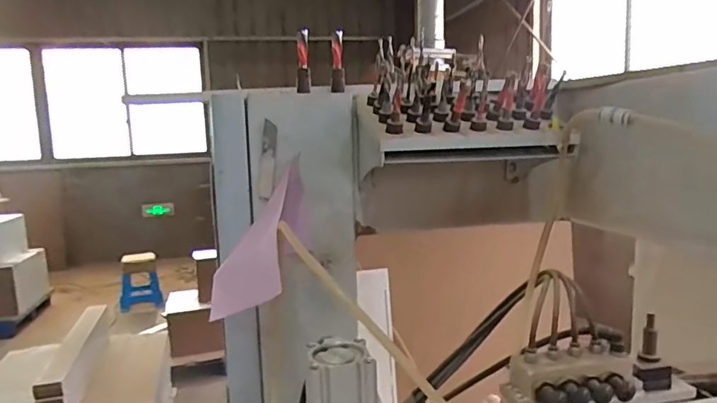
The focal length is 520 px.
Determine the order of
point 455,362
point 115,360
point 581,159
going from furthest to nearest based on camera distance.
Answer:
point 115,360 > point 581,159 > point 455,362

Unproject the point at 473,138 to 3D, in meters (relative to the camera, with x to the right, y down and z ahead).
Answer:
(0.134, -0.073, 0.605)

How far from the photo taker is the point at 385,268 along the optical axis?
1.84 metres

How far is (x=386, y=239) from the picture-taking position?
1838 millimetres

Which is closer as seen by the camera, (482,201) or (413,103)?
(413,103)

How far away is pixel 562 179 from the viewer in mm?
774

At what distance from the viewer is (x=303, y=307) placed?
709 millimetres

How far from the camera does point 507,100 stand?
62.8cm

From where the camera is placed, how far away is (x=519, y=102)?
26.12 inches

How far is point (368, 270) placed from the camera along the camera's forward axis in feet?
6.05

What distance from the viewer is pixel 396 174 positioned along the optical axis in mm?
723

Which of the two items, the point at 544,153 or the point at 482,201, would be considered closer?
the point at 544,153

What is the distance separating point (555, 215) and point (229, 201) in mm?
482

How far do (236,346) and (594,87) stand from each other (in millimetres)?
613

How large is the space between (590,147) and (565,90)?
0.313ft

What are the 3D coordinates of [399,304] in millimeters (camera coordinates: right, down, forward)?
(147, 365, 1837)

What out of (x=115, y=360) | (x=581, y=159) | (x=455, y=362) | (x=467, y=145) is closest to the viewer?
(x=467, y=145)

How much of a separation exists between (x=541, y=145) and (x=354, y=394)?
36.3 cm

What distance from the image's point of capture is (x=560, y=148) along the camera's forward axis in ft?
2.05

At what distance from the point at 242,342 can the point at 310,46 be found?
428mm

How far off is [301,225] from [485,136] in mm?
263

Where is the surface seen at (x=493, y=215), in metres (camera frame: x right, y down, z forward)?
(0.199, 0.021, 0.764)
